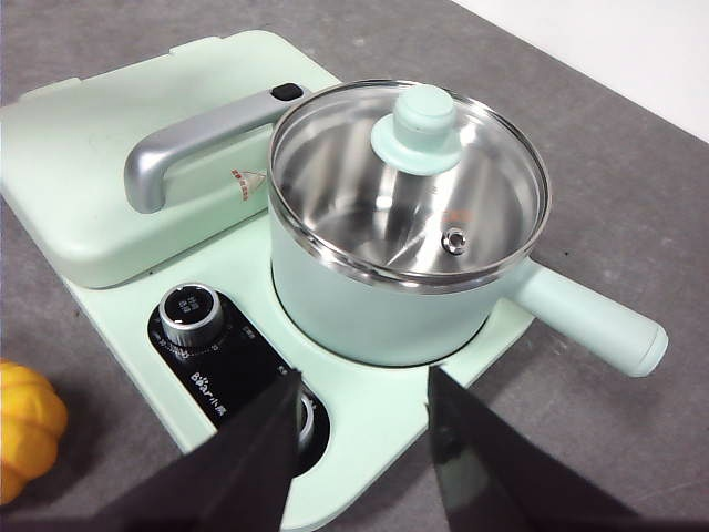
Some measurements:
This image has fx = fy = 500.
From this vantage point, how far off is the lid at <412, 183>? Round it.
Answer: 0.27m
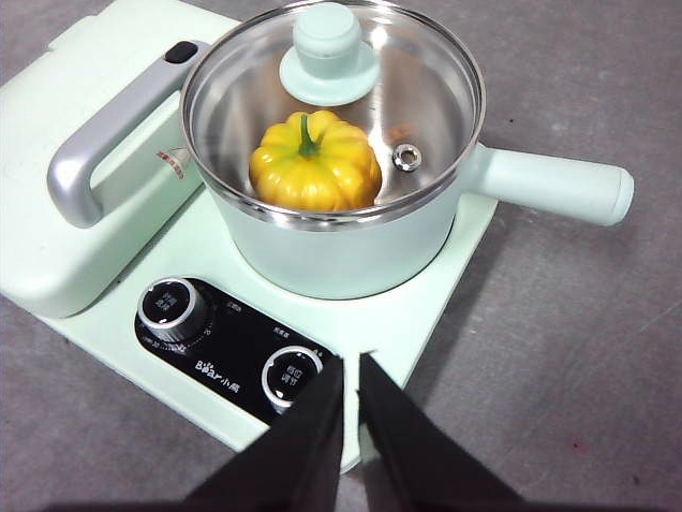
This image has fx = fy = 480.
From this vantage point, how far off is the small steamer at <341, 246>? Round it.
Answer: 0.24m
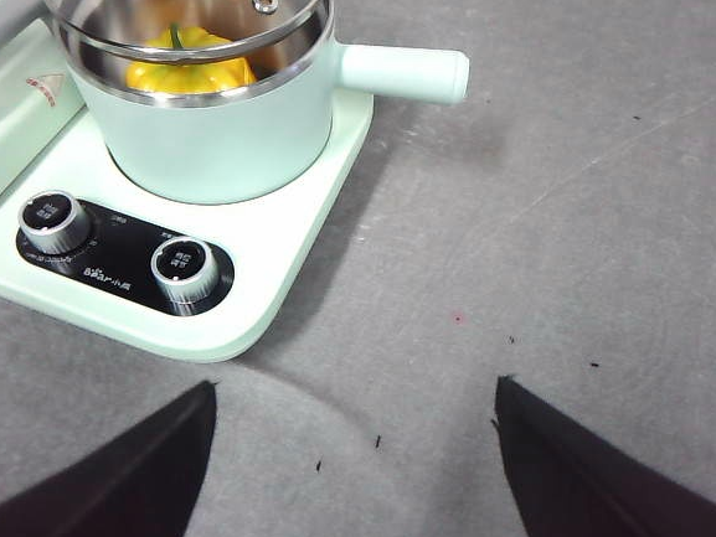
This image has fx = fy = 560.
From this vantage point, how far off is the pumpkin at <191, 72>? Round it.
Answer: 0.33m
